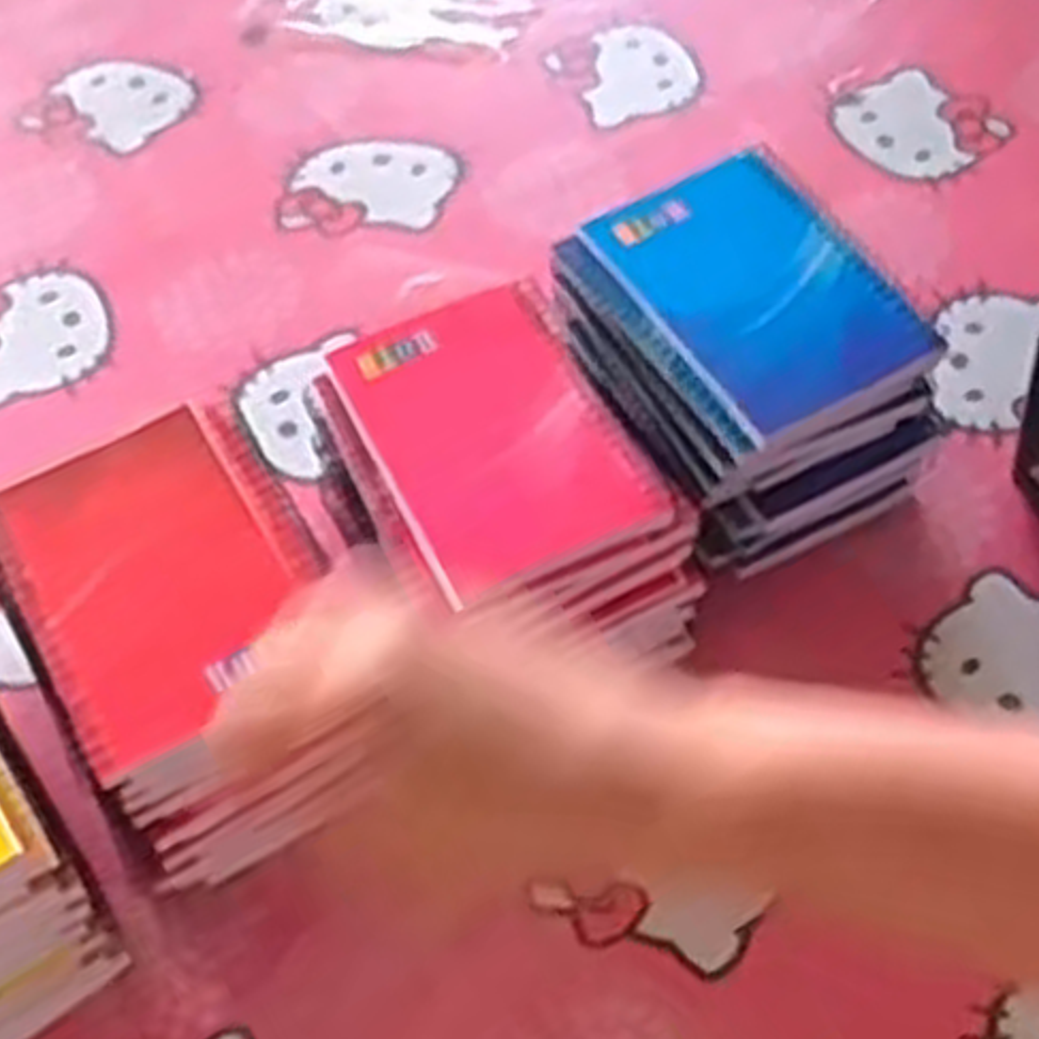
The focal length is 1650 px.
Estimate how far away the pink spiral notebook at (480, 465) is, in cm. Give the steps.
Edges: (428, 311), (575, 604)
True size ≈ 11.8 cm
Size in pixels = √((575 − 428)² + (604 − 311)²) = 328 px
Depth = focal length × true size / size in pixels = 1650 × 11.8 / 328 = 59.4 cm
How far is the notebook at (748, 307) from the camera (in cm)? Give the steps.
Edges: (640, 197), (840, 413)
True size ≈ 11.0 cm
Size in pixels = √((840 − 640)² + (413 − 197)²) = 294 px
Depth = focal length × true size / size in pixels = 1650 × 11.0 / 294 = 61.7 cm
